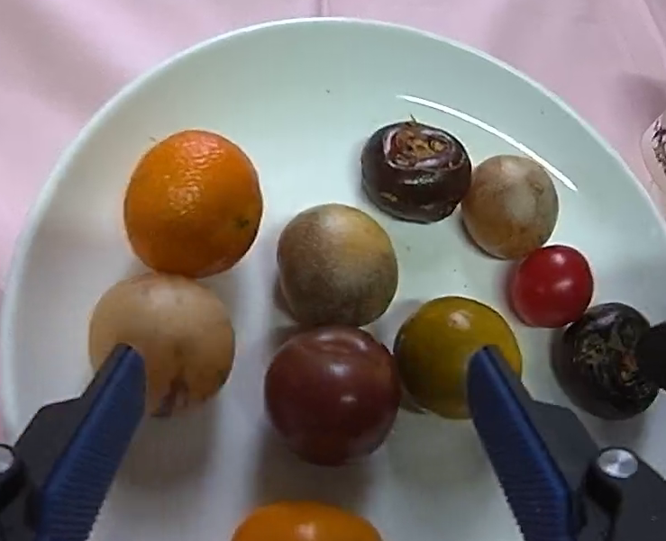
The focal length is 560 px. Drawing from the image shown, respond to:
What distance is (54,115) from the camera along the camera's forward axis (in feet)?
0.627

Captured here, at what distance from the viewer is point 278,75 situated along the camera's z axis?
20.4 centimetres

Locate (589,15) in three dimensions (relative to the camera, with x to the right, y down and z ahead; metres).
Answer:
(0.171, -0.161, 0.307)

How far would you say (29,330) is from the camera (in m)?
0.138

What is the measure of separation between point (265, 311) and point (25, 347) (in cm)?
8.0

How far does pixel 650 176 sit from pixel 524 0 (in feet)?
0.422

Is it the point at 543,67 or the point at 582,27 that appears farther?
the point at 582,27

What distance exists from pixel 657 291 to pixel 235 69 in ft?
0.655

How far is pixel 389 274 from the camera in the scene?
17.5 centimetres

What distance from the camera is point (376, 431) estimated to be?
14.8 cm

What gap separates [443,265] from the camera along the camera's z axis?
21.1 centimetres

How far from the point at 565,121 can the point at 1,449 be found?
0.788 ft

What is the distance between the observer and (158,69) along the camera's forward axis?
17.7 cm

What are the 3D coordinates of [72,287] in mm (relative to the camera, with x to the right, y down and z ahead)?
(-78, 7, 155)

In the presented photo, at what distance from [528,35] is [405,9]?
0.077m

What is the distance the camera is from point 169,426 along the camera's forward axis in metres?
0.162

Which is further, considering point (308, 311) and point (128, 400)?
point (308, 311)

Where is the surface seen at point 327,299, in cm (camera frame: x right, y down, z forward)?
(-0.2, 0.9, 16.9)

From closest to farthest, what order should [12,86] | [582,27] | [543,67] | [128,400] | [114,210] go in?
[128,400] → [114,210] → [12,86] → [543,67] → [582,27]

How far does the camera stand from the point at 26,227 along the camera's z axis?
0.144 meters

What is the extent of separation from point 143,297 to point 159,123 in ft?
0.230

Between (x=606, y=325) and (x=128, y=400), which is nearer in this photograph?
(x=128, y=400)

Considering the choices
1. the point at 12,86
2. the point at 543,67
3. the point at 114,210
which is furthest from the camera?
the point at 543,67
